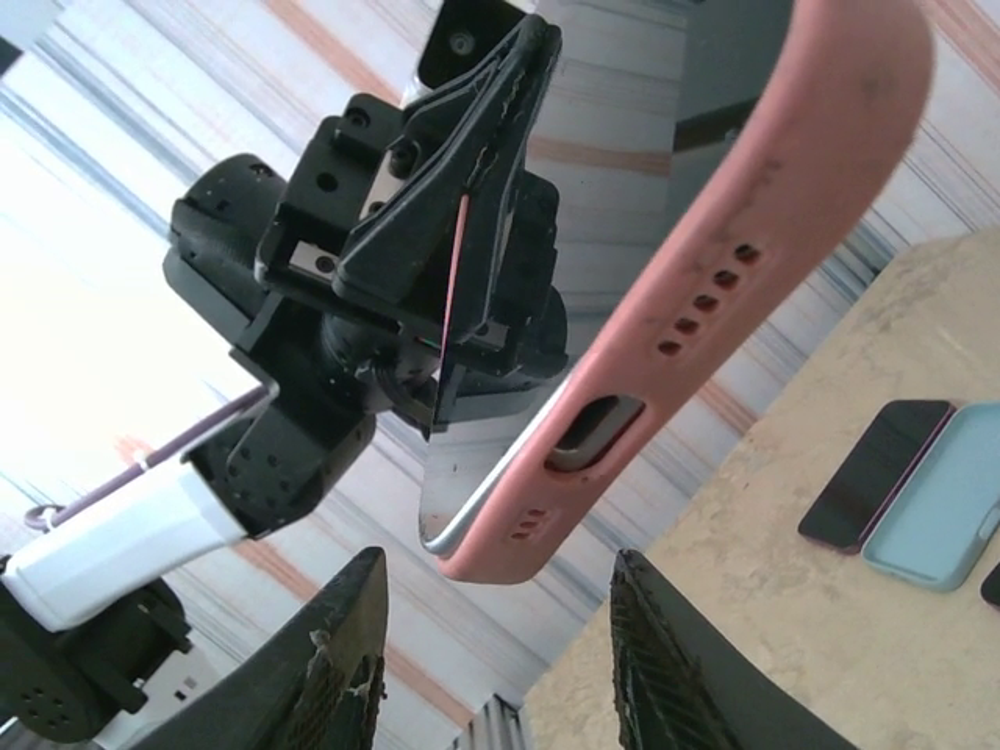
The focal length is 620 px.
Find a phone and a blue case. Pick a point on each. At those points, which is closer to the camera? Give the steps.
Phone: pixel (900, 433), depth ≈ 49.9 cm
Blue case: pixel (935, 530), depth ≈ 41.1 cm
Depths: 41.1 < 49.9
Closer: blue case
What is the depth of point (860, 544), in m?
0.455
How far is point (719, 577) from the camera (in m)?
0.576
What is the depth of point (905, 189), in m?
0.662
